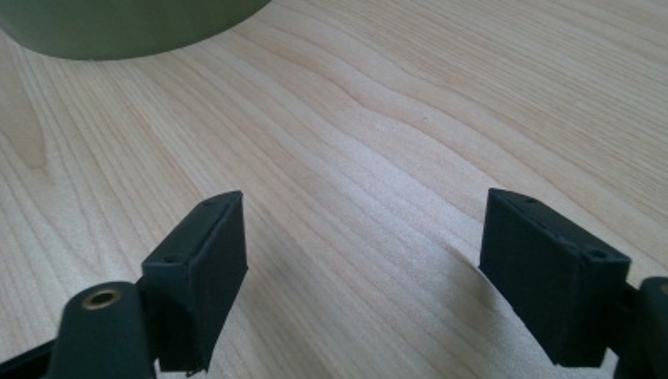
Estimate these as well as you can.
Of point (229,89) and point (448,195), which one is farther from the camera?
Of the pair point (448,195) and point (229,89), the one farther out is point (229,89).
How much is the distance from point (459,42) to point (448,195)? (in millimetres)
As the crow flies, point (459,42) to point (448,195) is 83 millimetres.
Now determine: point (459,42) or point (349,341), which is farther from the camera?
Of point (459,42) and point (349,341), the one with the larger depth is point (459,42).
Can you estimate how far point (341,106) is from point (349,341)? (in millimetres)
Taking depth into account, point (349,341) and point (341,106) are 87 millimetres apart.
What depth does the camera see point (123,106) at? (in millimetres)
Point (123,106) sits 148 millimetres from the camera.
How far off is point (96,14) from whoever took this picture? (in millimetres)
Along the camera's viewing axis, point (96,14) is 144 millimetres out.
